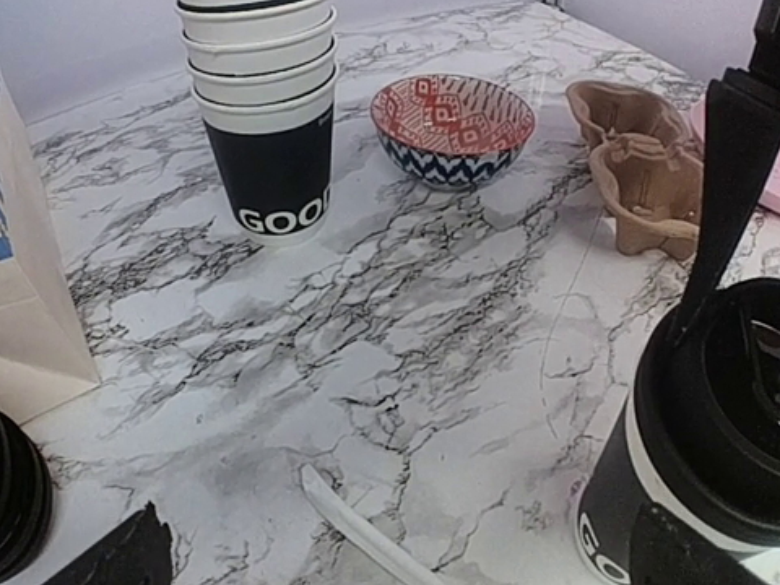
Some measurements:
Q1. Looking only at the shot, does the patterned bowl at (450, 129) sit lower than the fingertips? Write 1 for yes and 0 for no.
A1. 0.

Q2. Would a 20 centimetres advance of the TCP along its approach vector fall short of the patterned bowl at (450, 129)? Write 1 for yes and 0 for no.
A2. 1

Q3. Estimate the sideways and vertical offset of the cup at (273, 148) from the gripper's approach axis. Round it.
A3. It's 7 centimetres to the left and 2 centimetres up.

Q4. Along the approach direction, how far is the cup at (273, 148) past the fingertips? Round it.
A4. 23 centimetres or so.

